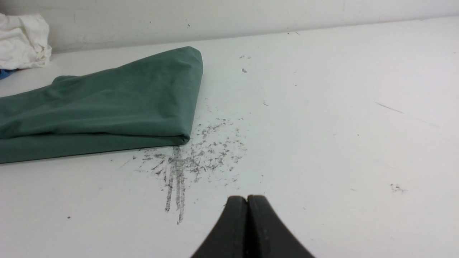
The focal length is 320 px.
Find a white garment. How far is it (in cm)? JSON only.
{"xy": [24, 29], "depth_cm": 69.0}
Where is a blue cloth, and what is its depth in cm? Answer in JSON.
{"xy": [5, 72], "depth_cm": 68.1}
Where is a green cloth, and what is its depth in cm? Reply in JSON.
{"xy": [118, 108], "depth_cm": 43.8}
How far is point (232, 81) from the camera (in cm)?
53.3
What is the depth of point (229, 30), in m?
0.742
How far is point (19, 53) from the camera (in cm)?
69.3
